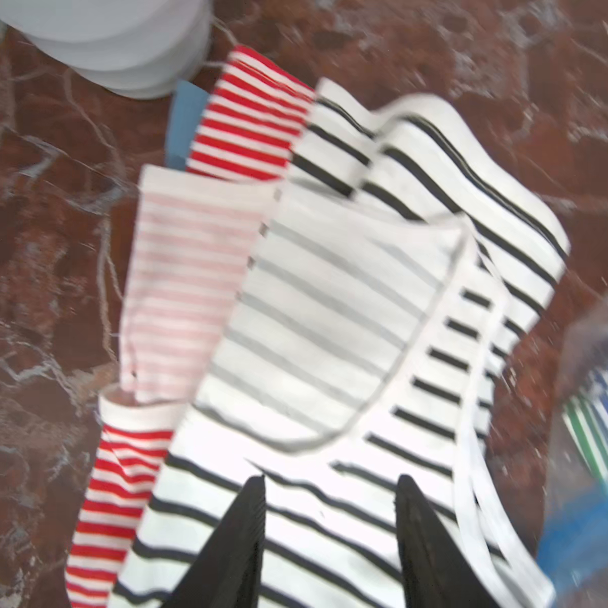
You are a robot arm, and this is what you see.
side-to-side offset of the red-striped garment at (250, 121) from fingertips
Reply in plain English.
4.4 centimeters left or so.
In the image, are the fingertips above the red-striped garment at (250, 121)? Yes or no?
No.
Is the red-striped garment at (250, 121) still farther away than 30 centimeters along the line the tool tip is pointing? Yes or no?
No
